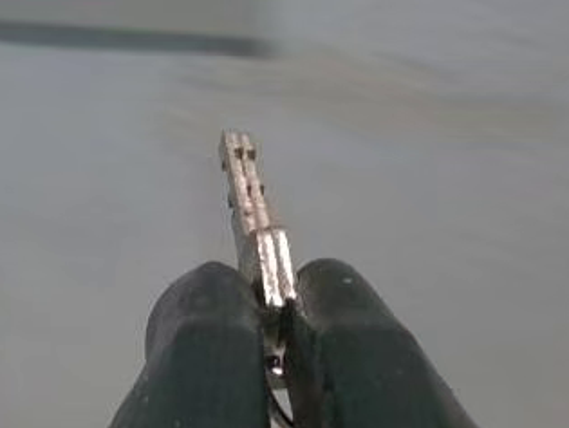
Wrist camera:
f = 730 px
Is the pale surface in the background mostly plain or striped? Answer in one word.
plain
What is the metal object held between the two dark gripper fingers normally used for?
opening a lock
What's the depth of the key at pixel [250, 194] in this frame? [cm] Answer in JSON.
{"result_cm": 11.1}
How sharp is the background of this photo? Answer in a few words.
soft and blurry
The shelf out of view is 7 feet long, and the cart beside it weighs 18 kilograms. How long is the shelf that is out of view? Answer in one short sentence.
The shelf is 7 feet long.
